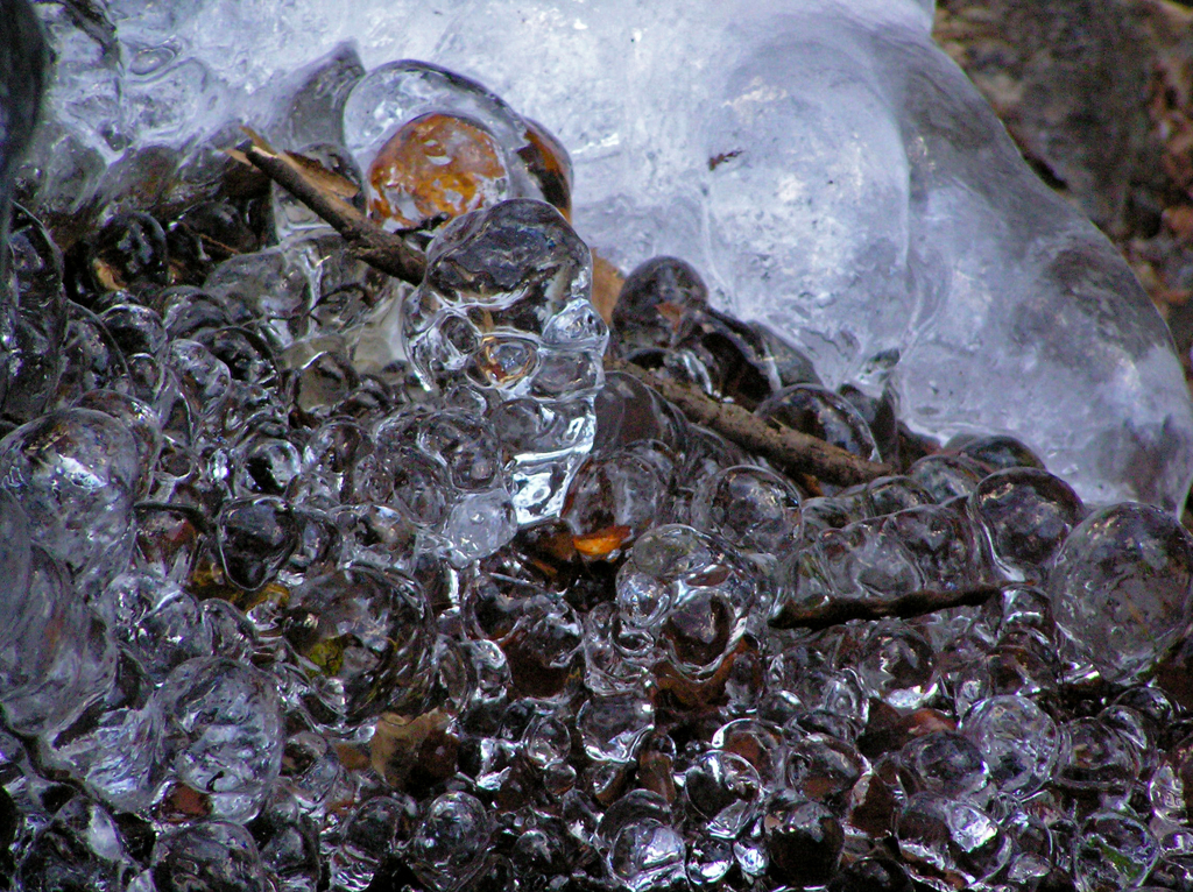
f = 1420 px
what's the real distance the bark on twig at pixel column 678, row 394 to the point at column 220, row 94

About 0.104 m

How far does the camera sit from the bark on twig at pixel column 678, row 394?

About 0.231 m

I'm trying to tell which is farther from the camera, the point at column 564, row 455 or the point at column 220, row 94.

The point at column 220, row 94

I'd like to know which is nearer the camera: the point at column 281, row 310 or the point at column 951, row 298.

The point at column 281, row 310

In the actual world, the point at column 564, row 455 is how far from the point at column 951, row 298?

About 0.108 m

